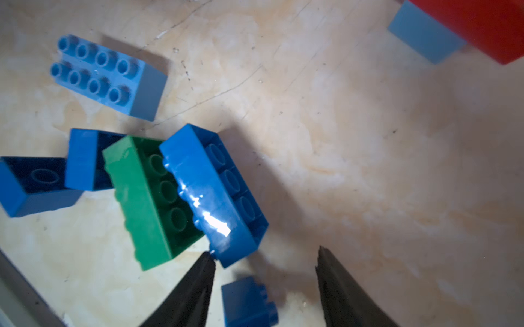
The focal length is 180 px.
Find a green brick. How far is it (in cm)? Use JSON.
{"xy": [159, 215], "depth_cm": 9.4}
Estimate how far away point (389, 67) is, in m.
0.104
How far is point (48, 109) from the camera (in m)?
0.150
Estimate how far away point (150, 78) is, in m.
0.117
